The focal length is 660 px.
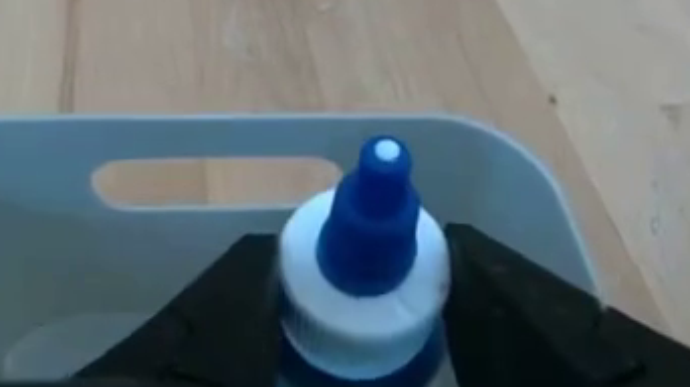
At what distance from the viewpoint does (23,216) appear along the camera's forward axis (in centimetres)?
15.0

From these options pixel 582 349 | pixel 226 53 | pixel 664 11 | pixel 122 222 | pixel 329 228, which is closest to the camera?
pixel 582 349

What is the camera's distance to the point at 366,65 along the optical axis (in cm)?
26.8

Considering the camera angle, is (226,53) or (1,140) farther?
(226,53)

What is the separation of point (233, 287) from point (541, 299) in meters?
0.037

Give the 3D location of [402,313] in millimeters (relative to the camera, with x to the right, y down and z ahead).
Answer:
(8, 16, 91)

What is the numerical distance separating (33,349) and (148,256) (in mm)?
44

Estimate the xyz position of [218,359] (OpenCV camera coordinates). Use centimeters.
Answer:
(-1.2, 1.6, 6.4)

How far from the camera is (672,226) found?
0.244 meters

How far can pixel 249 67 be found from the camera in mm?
257

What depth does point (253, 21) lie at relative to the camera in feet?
0.896

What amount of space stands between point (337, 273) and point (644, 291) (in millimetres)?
170

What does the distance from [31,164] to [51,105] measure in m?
0.102

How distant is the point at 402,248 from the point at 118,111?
0.177m

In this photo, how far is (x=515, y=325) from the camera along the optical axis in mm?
78

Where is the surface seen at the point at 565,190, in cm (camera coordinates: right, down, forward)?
(8.0, -0.2, 24.6)

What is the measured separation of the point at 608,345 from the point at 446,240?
3.5 cm

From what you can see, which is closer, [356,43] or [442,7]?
[356,43]

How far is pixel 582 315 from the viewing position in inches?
3.02

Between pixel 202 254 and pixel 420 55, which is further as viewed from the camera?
pixel 420 55

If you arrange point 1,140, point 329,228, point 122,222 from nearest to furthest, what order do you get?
1. point 329,228
2. point 1,140
3. point 122,222

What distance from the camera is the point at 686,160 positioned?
0.264 m

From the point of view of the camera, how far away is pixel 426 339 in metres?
0.098
